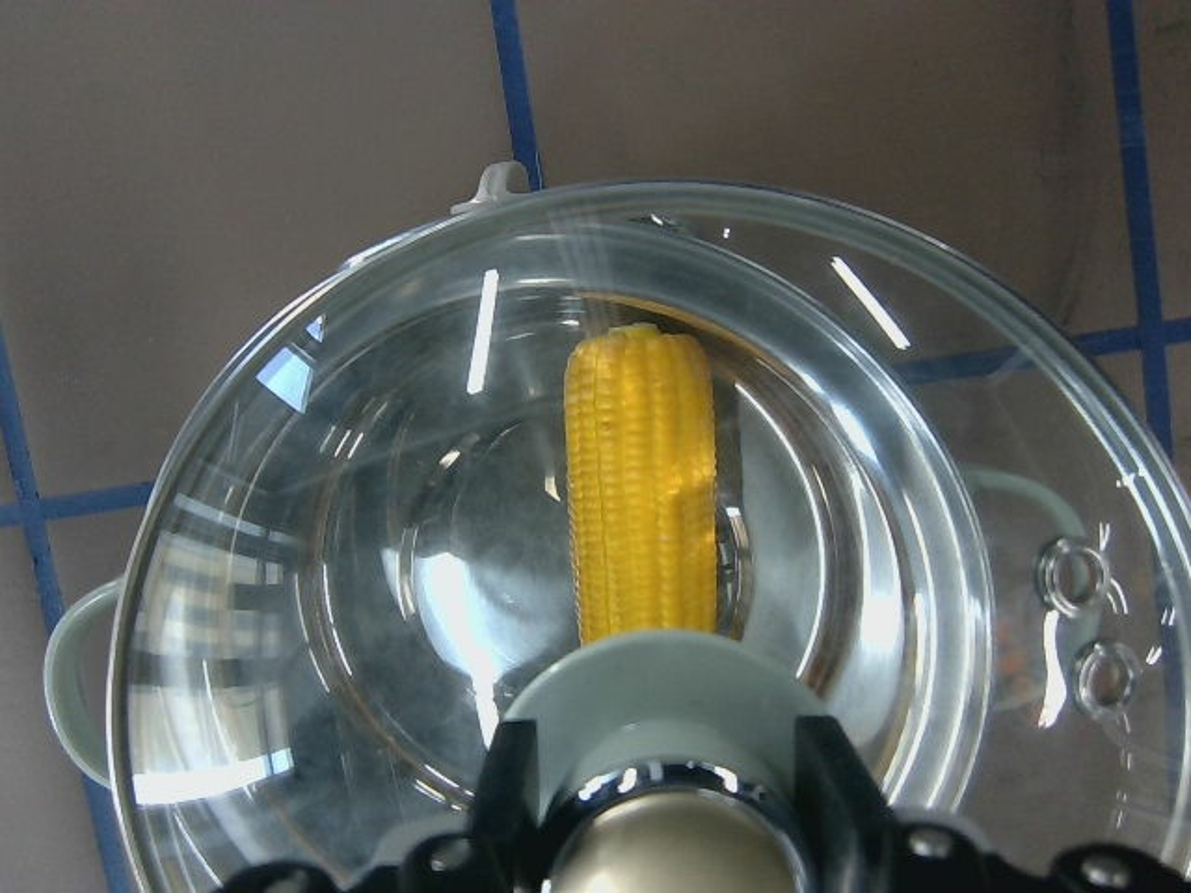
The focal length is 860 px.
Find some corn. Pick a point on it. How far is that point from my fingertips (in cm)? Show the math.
Where the fingertips would meet: pixel (665, 764), depth ≈ 16.0 cm
Corn: pixel (639, 382), depth ≈ 26.5 cm
Ahead = object depth - fingertip depth = 26.5 - 16.0 = 10.5 cm
Right of the fingertips ≈ -0.1 cm
Down from the fingertips ≈ -7.8 cm
Distance = √(ahead² + right² + down²) = √(10.5² + (-0.1)² + (-7.8)²) = 13.1 cm
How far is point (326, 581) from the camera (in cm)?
27.3
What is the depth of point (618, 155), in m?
0.35
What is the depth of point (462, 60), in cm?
34.8
